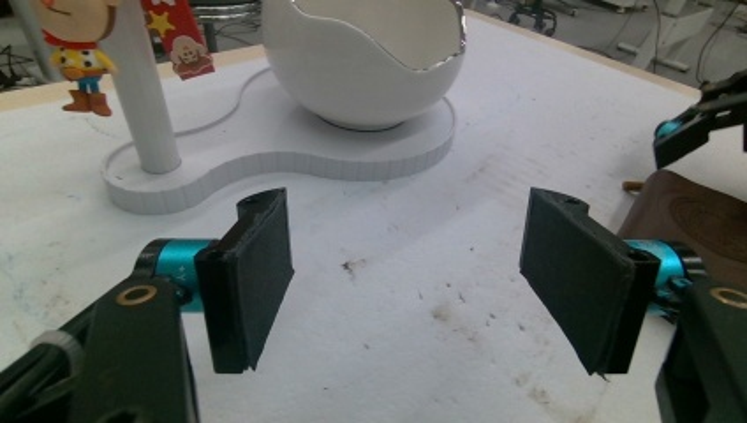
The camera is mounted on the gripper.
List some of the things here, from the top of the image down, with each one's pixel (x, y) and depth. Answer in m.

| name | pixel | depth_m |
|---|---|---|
| red cartoon keychain | [171, 22] | 0.163 |
| cowboy figurine keychain | [74, 29] | 0.131 |
| white stand | [665, 44] | 2.507 |
| white ceramic bowl | [353, 64] | 0.212 |
| white stand | [138, 85] | 0.180 |
| white stand | [242, 127] | 0.254 |

